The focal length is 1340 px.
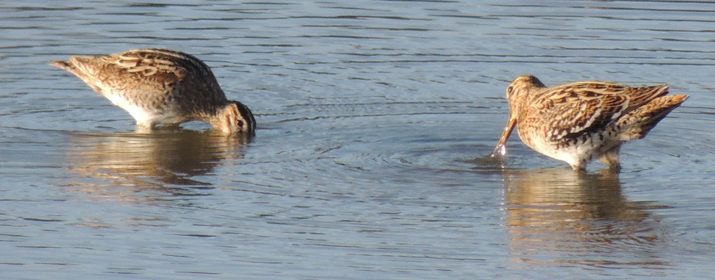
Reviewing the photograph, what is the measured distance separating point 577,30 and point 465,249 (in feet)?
31.5

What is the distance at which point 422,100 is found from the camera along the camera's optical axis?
15.2m

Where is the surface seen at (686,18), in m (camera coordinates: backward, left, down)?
(-19.14, -4.69, -1.73)

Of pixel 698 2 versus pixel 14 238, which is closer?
pixel 14 238

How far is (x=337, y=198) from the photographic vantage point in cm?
1095

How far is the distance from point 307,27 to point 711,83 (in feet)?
18.3

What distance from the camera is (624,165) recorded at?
41.9ft

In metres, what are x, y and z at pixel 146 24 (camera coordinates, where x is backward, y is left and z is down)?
(-18.55, 2.91, -1.60)

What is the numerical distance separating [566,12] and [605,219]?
9349 mm

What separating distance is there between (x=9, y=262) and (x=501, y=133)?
6434mm

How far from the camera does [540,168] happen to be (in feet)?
41.8

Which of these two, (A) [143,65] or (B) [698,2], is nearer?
(A) [143,65]

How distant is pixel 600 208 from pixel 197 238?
3476mm

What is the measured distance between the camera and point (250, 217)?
10.2 m

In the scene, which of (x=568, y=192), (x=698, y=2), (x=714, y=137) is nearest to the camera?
(x=568, y=192)

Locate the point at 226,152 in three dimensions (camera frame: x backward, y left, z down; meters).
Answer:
(-13.27, 1.30, 0.12)

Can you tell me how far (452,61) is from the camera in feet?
55.0

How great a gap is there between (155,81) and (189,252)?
19.0 feet

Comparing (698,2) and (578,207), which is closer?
(578,207)

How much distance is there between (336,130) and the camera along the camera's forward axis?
1395 centimetres

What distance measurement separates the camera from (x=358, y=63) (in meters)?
16.7

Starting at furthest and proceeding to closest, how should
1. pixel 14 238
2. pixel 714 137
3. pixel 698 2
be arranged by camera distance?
pixel 698 2, pixel 714 137, pixel 14 238

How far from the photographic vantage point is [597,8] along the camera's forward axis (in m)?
20.0
